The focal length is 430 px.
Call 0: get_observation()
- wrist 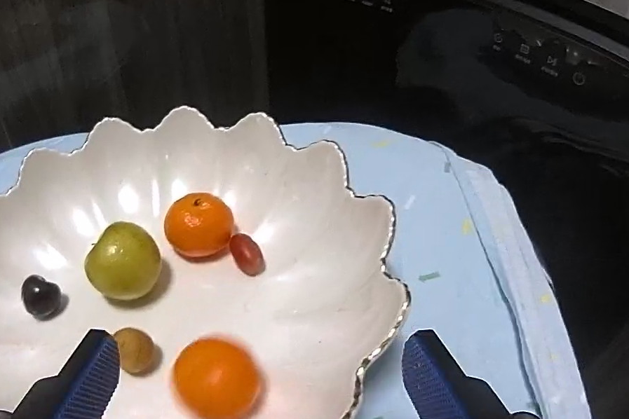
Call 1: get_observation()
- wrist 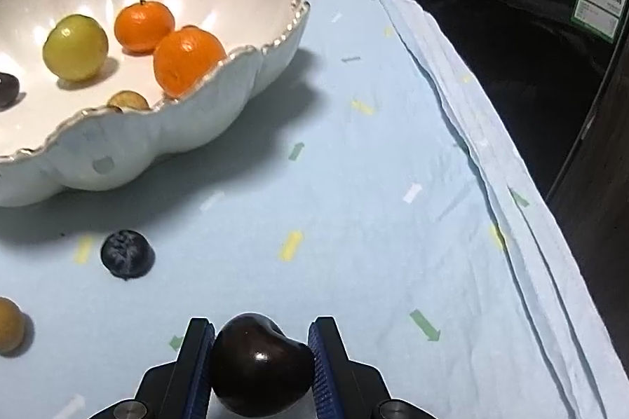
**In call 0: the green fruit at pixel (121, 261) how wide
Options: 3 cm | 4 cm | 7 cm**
4 cm

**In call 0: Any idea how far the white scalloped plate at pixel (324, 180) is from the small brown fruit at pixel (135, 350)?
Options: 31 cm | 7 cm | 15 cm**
15 cm

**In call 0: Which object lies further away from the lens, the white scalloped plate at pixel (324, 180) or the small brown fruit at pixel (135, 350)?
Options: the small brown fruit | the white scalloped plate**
the white scalloped plate

